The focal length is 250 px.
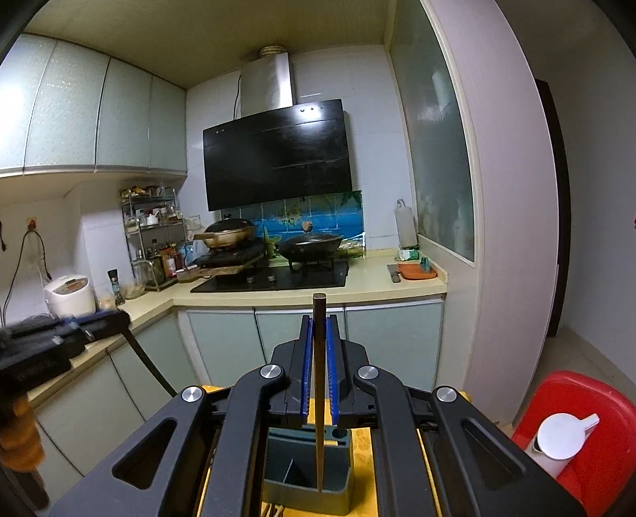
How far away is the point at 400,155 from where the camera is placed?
127.7 cm

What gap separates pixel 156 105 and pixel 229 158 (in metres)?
0.652

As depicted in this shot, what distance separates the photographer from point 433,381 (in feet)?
3.060

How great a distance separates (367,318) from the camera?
910 mm

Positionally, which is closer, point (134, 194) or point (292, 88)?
point (134, 194)

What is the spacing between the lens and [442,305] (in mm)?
855

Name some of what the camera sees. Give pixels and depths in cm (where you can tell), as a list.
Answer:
- kitchen counter [362, 287]: 94.9 cm
- chair [607, 457]
- holder [307, 480]
- stove [277, 276]: 117.8 cm
- jug [560, 440]

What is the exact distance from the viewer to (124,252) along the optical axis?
111.8 centimetres

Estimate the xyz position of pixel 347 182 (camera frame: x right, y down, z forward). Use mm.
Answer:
(151, -388, 1233)

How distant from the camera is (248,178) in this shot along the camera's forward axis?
1.298 m

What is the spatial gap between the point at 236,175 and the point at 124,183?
0.689m

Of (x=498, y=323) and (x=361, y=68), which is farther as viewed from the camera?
(x=361, y=68)

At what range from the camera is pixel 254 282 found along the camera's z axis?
1.136m

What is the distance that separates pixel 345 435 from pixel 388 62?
5.672ft

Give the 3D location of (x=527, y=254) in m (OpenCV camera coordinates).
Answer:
(0.579, -0.014, 0.515)

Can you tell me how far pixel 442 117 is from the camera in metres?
0.659

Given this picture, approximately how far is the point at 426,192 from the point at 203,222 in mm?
1348
